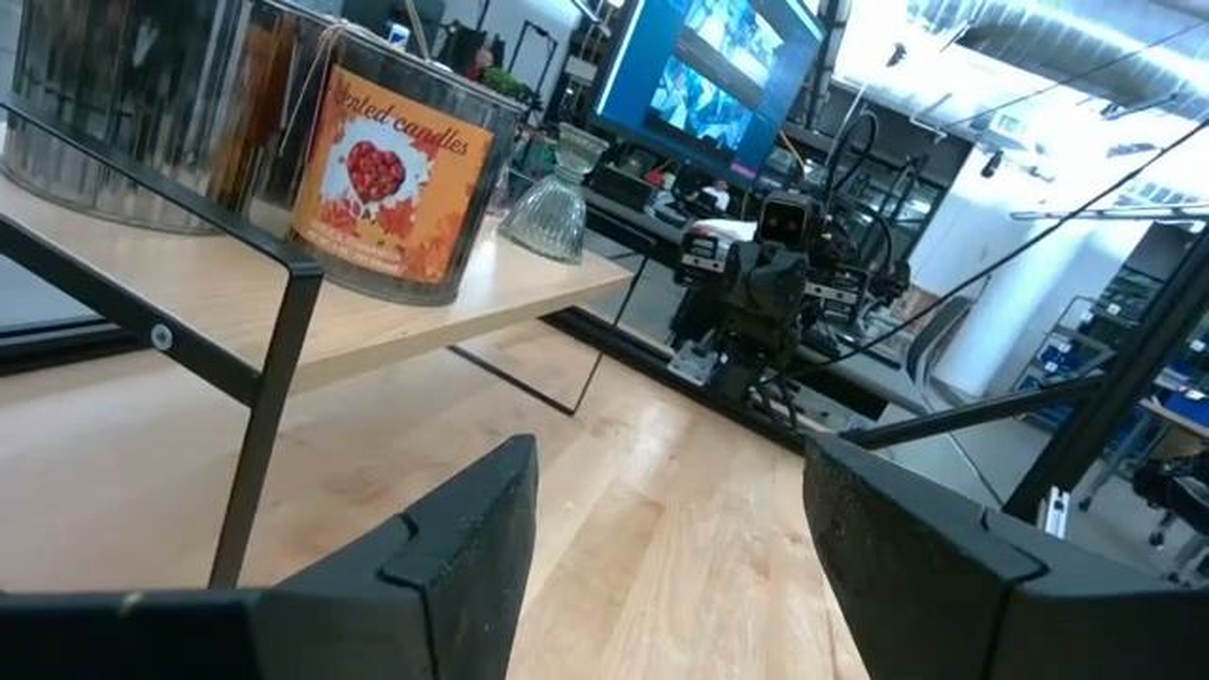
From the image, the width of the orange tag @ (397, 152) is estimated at 2.4 in.
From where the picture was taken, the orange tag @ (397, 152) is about 8.9 in away.
